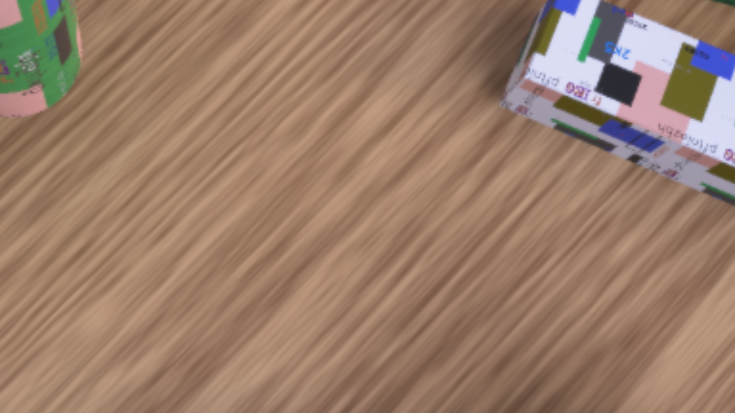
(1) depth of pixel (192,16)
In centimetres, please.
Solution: 50.8 cm
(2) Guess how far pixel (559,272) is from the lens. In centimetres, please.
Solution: 50.8 cm
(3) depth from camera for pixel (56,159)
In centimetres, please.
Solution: 48.7 cm
